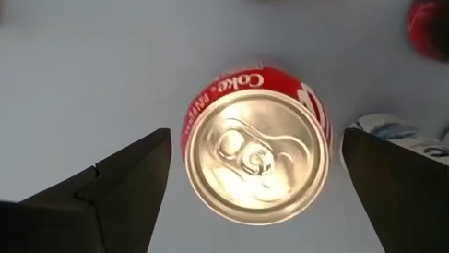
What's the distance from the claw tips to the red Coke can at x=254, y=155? Something like 6 mm.
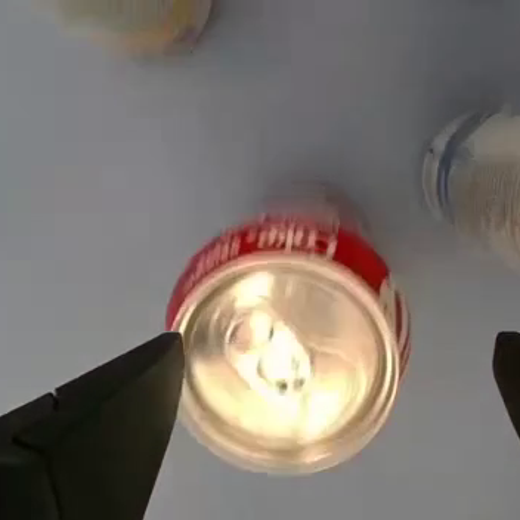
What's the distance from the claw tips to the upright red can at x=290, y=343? Something like 14 mm.
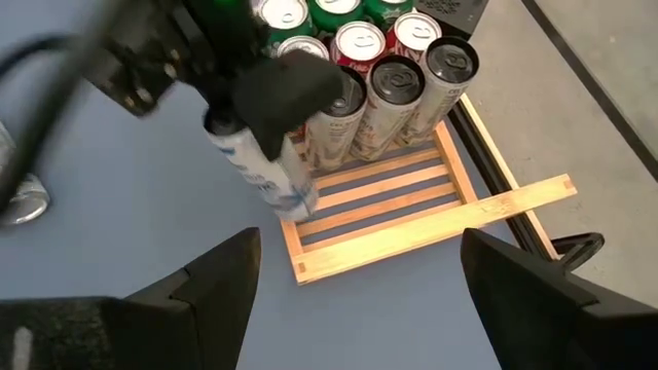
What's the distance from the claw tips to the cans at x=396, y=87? Something like 239 mm.
